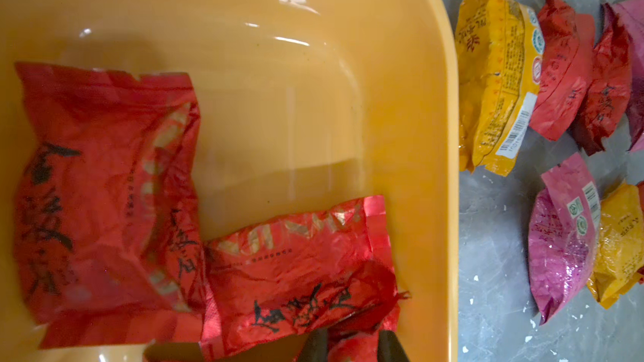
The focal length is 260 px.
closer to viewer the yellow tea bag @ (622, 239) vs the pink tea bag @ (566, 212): the pink tea bag
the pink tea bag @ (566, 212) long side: 12.7 centimetres
